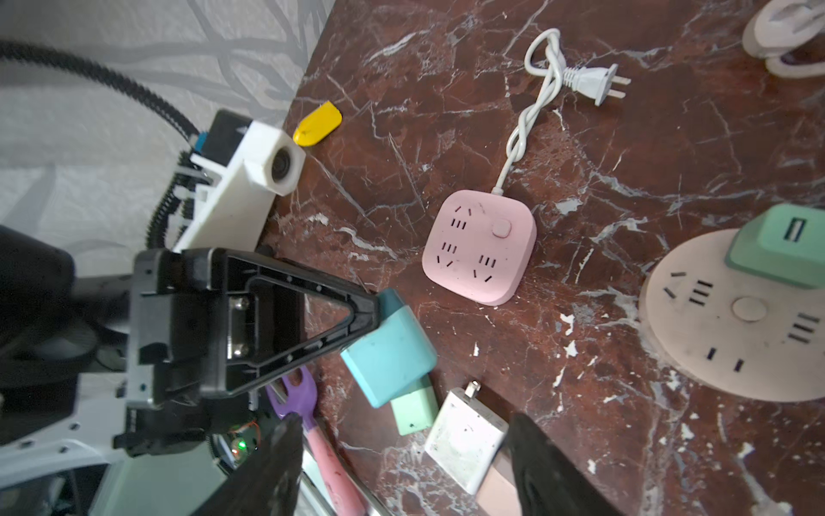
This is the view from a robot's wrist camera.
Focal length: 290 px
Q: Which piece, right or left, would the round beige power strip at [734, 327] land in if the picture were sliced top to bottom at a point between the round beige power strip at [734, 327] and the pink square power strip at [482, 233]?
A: Right
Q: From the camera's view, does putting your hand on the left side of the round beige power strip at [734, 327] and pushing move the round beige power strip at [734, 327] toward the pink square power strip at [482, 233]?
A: No
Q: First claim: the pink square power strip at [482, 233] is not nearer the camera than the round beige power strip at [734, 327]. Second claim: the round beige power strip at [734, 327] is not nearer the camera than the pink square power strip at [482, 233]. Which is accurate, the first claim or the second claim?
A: The first claim
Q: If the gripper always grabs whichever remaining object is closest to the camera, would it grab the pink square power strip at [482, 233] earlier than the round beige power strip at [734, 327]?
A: No
